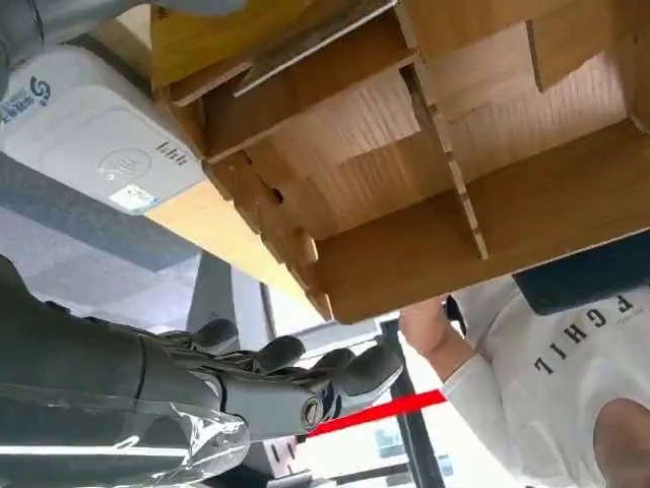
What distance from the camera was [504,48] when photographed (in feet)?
0.674

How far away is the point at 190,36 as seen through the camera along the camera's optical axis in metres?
0.181

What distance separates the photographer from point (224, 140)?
195 millimetres

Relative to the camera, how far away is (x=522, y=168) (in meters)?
0.267

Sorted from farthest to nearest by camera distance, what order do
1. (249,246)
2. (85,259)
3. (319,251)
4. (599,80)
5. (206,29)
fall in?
(85,259)
(249,246)
(319,251)
(599,80)
(206,29)

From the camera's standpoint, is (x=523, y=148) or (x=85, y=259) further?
(x=85, y=259)

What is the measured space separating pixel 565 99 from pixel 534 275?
12.15 inches

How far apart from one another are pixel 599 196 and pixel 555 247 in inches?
1.39

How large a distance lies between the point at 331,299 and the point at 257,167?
0.096 metres

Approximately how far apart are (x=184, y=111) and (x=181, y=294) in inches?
90.77

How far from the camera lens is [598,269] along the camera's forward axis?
0.480m

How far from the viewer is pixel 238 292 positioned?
141.3 cm

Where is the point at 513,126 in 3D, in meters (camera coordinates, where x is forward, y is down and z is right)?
(0.251, -0.064, 0.102)

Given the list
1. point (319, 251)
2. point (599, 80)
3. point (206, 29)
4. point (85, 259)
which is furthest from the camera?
point (85, 259)

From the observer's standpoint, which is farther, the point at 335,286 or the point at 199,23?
the point at 335,286

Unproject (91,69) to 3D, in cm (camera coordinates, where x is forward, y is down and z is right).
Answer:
(20.1, -8.4, -11.2)

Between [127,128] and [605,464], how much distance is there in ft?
2.947

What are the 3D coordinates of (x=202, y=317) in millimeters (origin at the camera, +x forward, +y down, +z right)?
(1384, 238, -396)

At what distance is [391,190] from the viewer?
27.4 centimetres

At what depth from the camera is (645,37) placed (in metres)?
0.219

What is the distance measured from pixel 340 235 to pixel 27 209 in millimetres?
1563

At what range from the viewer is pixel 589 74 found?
234 mm

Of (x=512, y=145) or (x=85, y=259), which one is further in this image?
(x=85, y=259)
